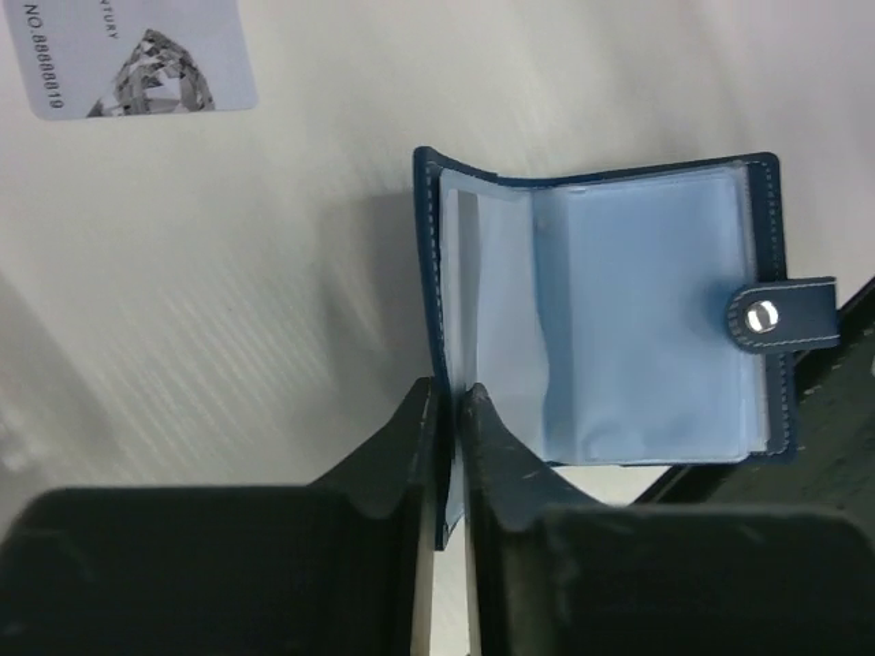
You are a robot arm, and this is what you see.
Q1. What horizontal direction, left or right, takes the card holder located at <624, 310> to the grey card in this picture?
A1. left

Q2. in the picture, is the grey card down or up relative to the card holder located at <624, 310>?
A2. up

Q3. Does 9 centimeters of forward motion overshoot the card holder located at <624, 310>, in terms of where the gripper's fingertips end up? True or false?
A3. true

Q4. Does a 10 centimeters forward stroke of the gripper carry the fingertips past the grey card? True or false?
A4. true

